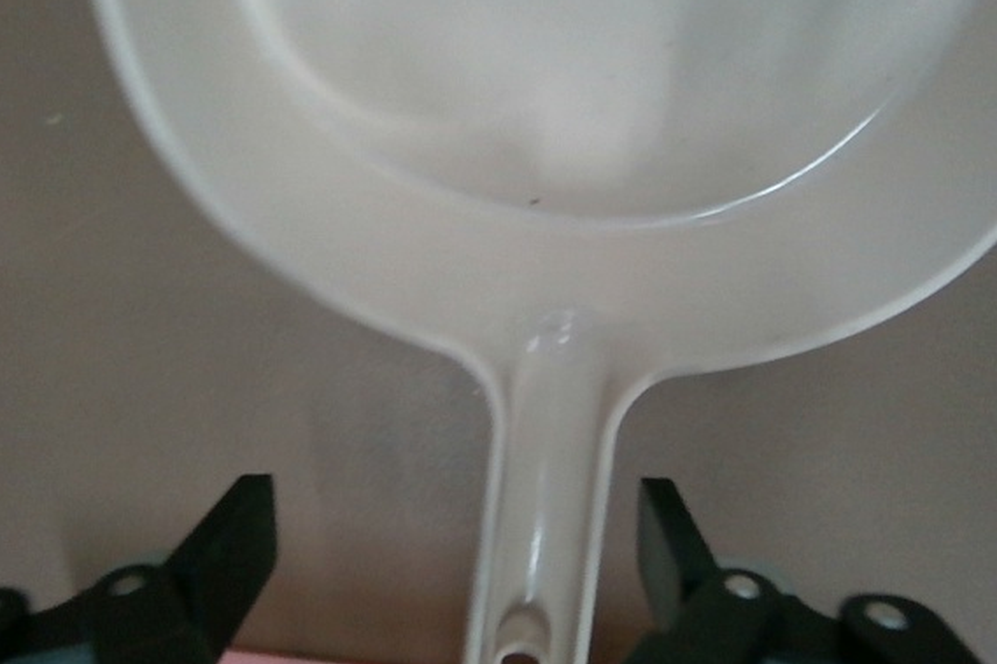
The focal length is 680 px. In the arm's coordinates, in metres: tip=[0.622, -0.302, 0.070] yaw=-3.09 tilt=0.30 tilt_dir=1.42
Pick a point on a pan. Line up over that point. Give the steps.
Pan: at (582, 69)
Spot straight below the gripper: (482, 367)
Offset right in the picture ≈ 0.031 m
Offset up in the picture ≈ 0.099 m
Picture right, in the arm's axes = (cos(yaw), sin(yaw)) = (cos(-3.09), sin(-3.09)) = (-0.999, -0.052)
Picture up, in the arm's axes = (-sin(yaw), cos(yaw)) = (0.052, -0.999)
Move = offset right × picture right + offset up × picture up = 0.031 × (-0.999, -0.052) + 0.099 × (0.052, -0.999) = (-0.026, -0.101) m
New position = tip + move = (0.622, -0.302) + (-0.026, -0.101) = (0.596, -0.403) m
Length of the move = √((-0.026)² + (-0.101)²) = 0.104 m
Lined up before the move (within 0.02 m)? 0.104 ≥ 0.02, so no
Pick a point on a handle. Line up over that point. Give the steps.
Handle: at (547, 524)
Spot straight below the gripper: (482, 367)
Offset right in the picture ≈ 0.022 m
Offset up in the picture ≈ -0.007 m
Picture right, in the arm's axes = (cos(yaw), sin(yaw)) = (cos(-3.09), sin(-3.09)) = (-0.999, -0.052)
Picture up, in the arm's axes = (-sin(yaw), cos(yaw)) = (0.052, -0.999)
Move = offset right × picture right + offset up × picture up = 0.022 × (-0.999, -0.052) + (-0.007) × (0.052, -0.999) = (-0.022, 0.006) m
New position = tip + move = (0.622, -0.302) + (-0.022, 0.006) = (0.600, -0.296) m
Length of the move = √((-0.022)² + 0.006²) = 0.023 m
Lined up before the move (within 0.02 m)? 0.023 ≥ 0.02, so no
